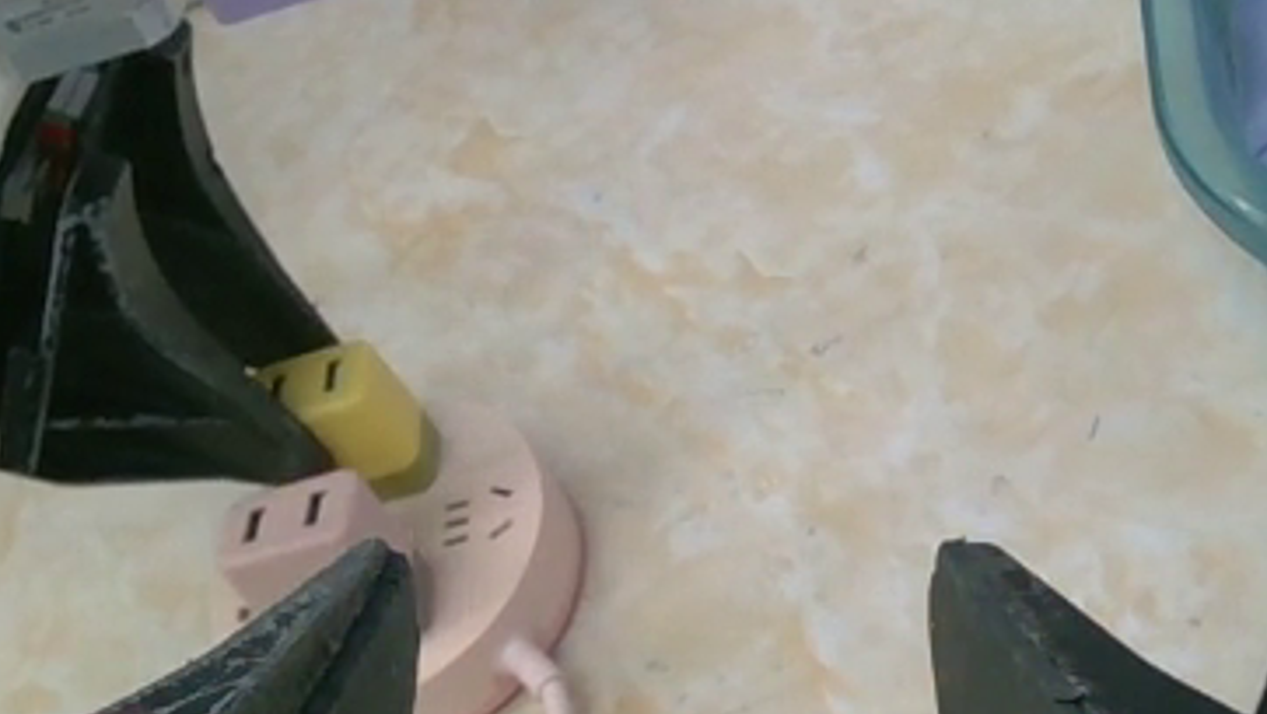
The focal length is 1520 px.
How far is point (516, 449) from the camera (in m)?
0.448
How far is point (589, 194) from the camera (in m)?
0.557
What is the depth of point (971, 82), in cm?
53.1
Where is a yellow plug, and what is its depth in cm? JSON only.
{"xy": [334, 386], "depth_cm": 42.4}
